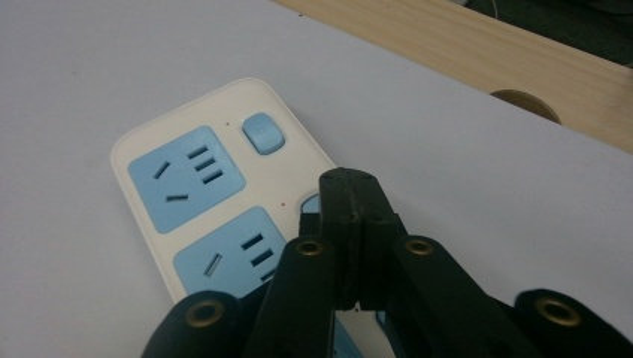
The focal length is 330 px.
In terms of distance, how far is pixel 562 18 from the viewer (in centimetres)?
127.7

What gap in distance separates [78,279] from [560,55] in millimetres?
310

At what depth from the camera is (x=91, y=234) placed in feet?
0.456

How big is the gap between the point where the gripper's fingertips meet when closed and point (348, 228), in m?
0.036

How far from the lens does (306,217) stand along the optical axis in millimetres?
89

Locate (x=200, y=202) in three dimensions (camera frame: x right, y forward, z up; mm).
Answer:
(-41, 115, -8)

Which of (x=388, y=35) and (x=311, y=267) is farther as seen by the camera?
(x=388, y=35)

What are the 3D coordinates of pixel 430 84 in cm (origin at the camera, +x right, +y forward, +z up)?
(6.4, 18.1, 5.3)

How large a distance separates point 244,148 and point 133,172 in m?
0.041

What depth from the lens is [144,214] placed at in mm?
113

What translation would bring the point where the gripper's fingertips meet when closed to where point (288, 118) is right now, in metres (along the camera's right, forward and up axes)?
(-0.020, 0.019, 0.031)

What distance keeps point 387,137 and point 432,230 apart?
0.051m

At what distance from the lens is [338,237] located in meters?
0.077

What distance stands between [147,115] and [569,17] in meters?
1.675

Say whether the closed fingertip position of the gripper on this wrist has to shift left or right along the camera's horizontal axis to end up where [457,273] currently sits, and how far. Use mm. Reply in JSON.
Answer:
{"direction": "right", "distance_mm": 19}

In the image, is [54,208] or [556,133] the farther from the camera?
[556,133]

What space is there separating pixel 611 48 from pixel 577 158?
149.7 centimetres

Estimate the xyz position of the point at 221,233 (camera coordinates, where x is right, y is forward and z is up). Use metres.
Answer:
(-0.032, 0.109, -0.019)

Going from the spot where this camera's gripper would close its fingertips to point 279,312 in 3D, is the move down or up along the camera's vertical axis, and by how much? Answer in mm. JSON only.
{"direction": "down", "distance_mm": 16}

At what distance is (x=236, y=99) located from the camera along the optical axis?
13.6 centimetres

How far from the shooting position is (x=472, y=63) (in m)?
0.221

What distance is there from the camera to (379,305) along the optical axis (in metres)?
0.078

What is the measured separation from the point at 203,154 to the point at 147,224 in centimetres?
3.2

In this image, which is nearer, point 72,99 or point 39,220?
point 39,220

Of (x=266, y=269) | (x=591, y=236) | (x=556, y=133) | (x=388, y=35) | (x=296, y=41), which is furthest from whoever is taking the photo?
(x=388, y=35)

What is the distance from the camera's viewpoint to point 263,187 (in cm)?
11.7

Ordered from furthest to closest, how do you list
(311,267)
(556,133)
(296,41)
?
(296,41), (556,133), (311,267)
